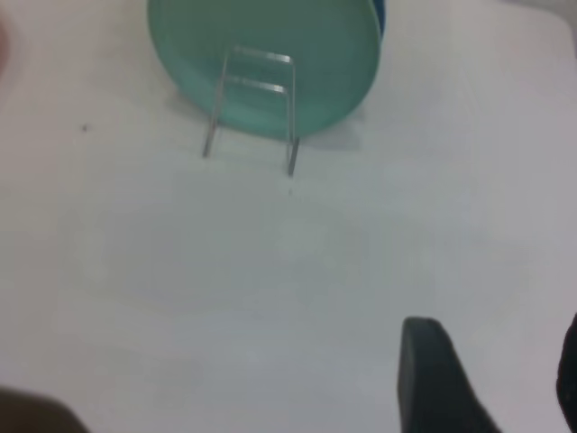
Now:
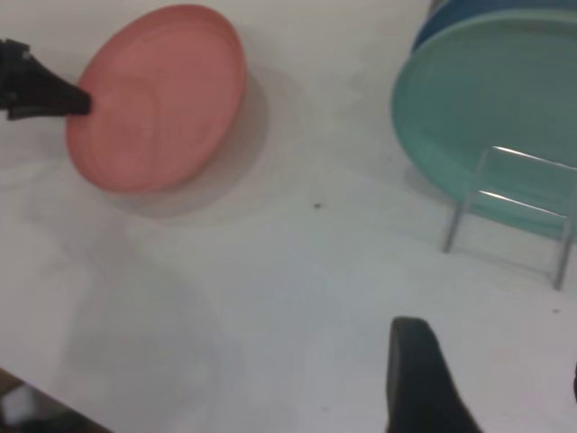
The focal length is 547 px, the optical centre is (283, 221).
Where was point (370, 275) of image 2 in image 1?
[141, 178]
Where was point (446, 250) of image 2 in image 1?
[204, 155]
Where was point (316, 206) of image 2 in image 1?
[86, 125]
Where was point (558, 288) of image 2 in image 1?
[291, 174]
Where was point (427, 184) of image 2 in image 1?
[187, 106]
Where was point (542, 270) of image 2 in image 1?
[279, 164]
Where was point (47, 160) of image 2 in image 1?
out of view
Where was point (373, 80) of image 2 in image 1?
[132, 26]
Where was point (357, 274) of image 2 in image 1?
[130, 178]
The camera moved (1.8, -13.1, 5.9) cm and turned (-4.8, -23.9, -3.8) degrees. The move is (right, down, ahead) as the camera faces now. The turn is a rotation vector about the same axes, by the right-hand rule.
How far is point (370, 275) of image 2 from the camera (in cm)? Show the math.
Match in image 1: (141, 178)
Lens distortion: small
Corrected for the turn = (141, 178) rotated by (4.8, 23.9, 3.8) degrees = (377, 130)
Parallax in y = 130 − 275 = -145 px
Pixels from centre = 130 − 221 = -91 px
Depth = (focal length × move down − pixels from centre × move ahead) / parallax = (547 × (-13.1) − (-91) × 5.9) / (-145) = (-7165.7 − (-536.9)) / (-145) = -6628.8 / (-145) = 45.7 cm
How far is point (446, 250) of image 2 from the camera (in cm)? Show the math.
Match in image 1: (204, 155)
Lens distortion: small
Corrected for the turn = (204, 155) rotated by (4.8, 23.9, 3.8) degrees = (444, 107)
Parallax in y = 107 − 250 = -143 px
Pixels from centre = 107 − 221 = -114 px
Depth = (focal length × move down − pixels from centre × move ahead) / parallax = (547 × (-13.1) − (-114) × 5.9) / (-143) = (-7165.7 − (-672.6)) / (-143) = -6493.1 / (-143) = 45.4 cm
